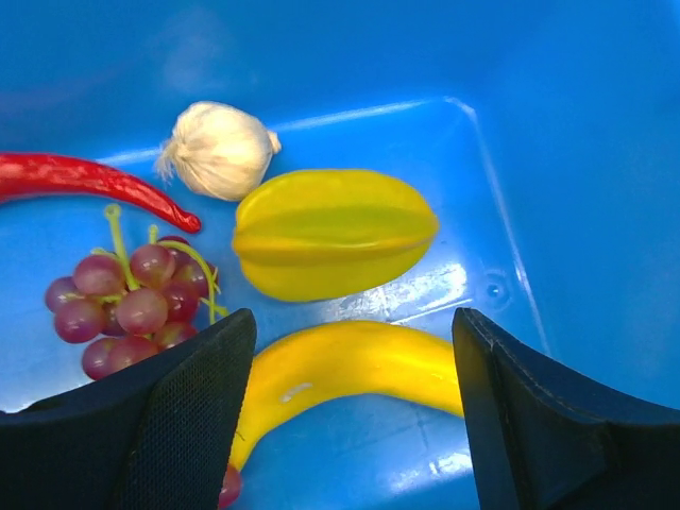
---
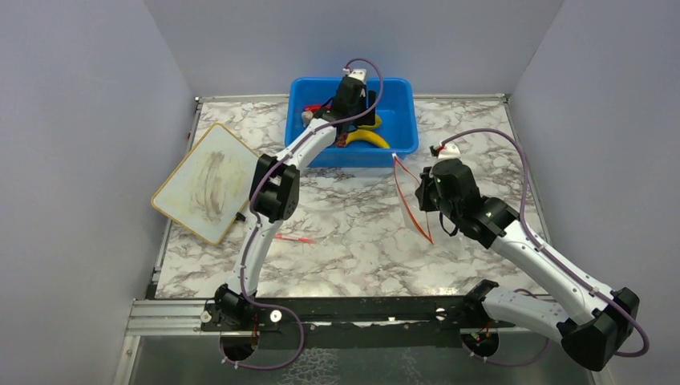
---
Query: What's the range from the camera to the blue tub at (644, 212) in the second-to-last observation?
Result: Approx. 18.8 cm.
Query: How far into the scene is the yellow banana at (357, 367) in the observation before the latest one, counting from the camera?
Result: Approx. 20.7 cm.
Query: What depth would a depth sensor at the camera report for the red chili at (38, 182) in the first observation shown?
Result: Approx. 21.6 cm.
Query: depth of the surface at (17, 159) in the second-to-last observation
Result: Approx. 21.2 cm.
